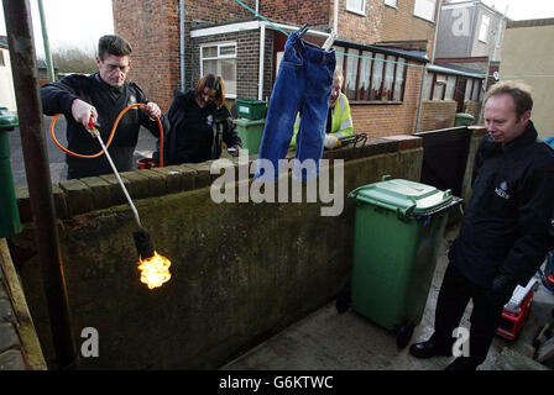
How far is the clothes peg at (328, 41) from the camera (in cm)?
236.3
